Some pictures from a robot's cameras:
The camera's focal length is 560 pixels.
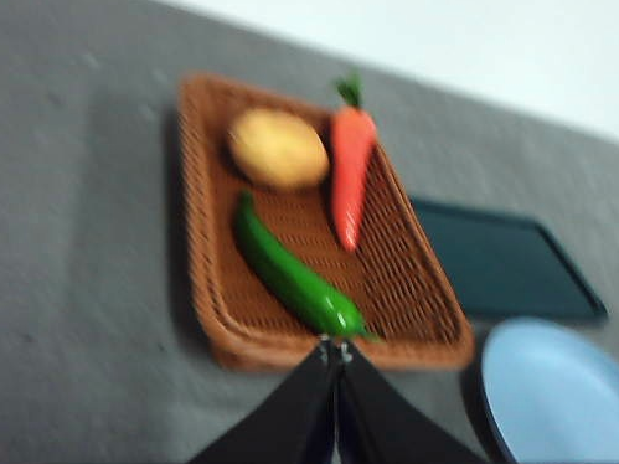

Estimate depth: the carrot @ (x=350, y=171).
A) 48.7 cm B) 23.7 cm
A)
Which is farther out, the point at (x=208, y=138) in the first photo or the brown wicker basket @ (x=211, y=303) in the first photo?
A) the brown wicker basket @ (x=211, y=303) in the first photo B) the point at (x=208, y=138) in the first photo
B)
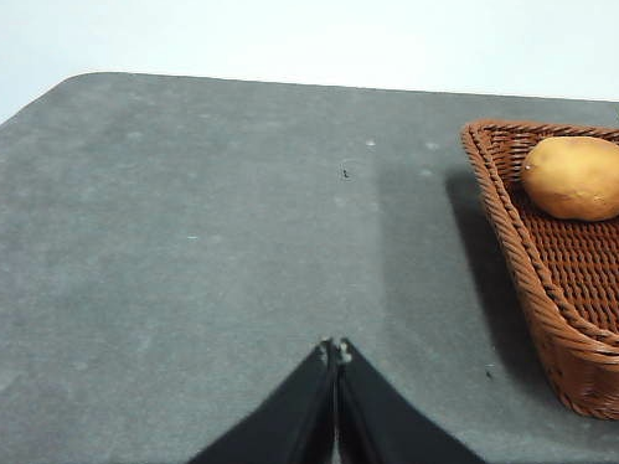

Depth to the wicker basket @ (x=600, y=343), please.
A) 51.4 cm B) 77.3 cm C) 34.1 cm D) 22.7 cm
D)
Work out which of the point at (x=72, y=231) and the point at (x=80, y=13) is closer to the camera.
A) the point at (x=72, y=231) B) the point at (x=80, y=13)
A)
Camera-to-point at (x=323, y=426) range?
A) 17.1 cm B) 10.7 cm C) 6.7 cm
B)
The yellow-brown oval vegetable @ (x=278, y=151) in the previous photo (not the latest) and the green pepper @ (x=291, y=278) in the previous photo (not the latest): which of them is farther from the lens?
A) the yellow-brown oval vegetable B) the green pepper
A)
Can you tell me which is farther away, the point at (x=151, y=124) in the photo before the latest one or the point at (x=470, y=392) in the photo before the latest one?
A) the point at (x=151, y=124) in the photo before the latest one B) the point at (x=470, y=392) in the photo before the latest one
A)
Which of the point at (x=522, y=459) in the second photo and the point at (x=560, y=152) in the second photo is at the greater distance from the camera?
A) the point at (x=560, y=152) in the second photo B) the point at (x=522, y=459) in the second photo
A)
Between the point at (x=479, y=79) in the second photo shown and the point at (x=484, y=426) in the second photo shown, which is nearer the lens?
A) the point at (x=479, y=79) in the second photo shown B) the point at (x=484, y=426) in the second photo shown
B)
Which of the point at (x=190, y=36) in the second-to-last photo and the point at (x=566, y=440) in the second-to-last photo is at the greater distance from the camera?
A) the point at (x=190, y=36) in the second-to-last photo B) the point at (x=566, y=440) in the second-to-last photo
A)
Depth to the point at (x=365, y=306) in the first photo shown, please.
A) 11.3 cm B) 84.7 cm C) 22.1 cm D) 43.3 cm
D)
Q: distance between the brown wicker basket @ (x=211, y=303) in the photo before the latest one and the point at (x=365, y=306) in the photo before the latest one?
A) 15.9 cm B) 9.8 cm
A)
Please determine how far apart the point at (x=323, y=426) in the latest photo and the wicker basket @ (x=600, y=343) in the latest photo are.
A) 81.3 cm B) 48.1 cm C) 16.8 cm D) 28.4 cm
C)
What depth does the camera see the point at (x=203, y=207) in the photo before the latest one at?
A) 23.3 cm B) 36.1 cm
B)
